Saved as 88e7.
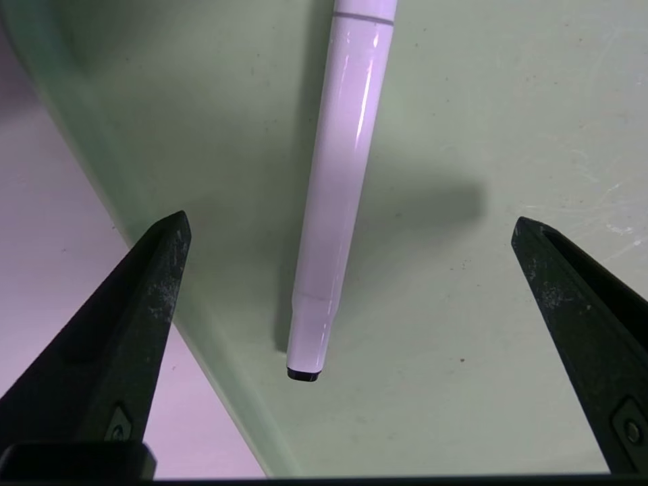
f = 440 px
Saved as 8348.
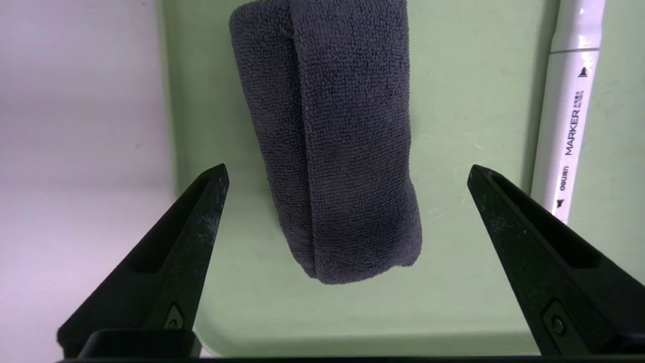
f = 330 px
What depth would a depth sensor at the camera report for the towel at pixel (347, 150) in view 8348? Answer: Roughly 11.8 cm
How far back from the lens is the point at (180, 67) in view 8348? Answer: Roughly 14.5 cm
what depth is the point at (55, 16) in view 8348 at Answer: Roughly 13.7 cm
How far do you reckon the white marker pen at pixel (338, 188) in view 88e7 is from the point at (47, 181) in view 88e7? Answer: Roughly 10.0 cm
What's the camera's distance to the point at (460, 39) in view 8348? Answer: Roughly 15.0 cm
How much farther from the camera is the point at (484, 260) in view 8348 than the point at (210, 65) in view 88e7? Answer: 5.6 cm
